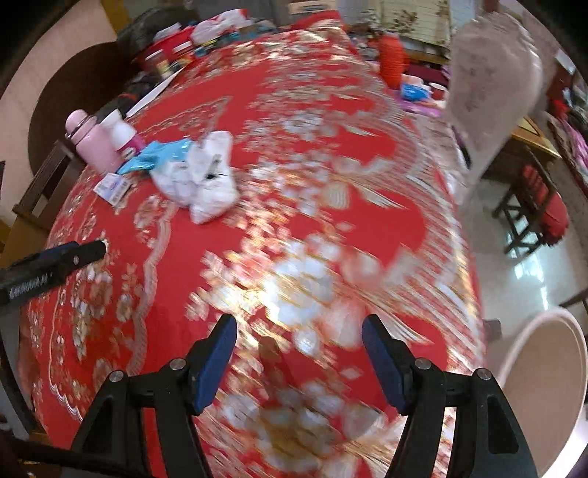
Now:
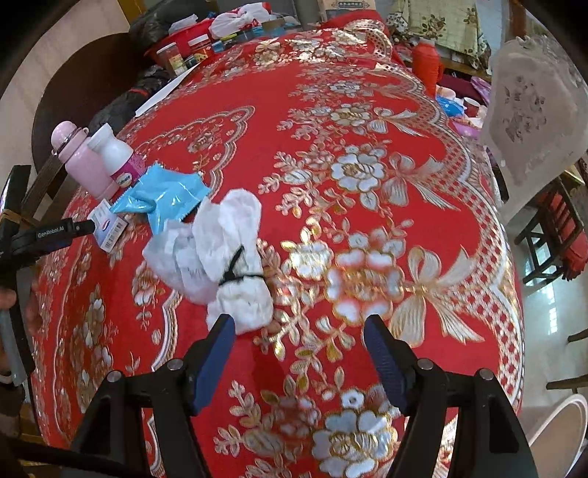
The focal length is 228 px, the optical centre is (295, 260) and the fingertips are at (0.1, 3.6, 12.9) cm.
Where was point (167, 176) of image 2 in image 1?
[165, 143]
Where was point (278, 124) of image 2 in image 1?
[248, 108]
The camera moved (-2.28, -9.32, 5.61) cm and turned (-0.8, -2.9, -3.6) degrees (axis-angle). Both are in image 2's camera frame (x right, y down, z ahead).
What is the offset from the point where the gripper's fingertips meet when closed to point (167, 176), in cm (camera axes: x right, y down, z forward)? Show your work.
Same point in image 1: (165, 143)
Lens distortion: too large to triangulate
Depth ≈ 21.7 cm
Right of the camera ≈ -14.6 cm
Down from the camera ≈ -9.6 cm
From the fingertips = (right, down, depth) - fingertips = (-14.6, -9.6, 21.7) - (0.1, 3.6, 12.9) = (-14.7, -13.2, 8.8) cm
Between the fingers? no
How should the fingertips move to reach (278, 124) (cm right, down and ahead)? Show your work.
Same point in image 1: (248, 108)
Lens distortion: too large to triangulate
Depth ≈ 24.6 cm
Right of the camera ≈ -2.2 cm
Down from the camera ≈ -16.9 cm
From the fingertips = (right, down, depth) - fingertips = (-2.2, -16.9, 24.6) - (0.1, 3.6, 12.9) = (-2.3, -20.5, 11.7) cm
Between the fingers? no
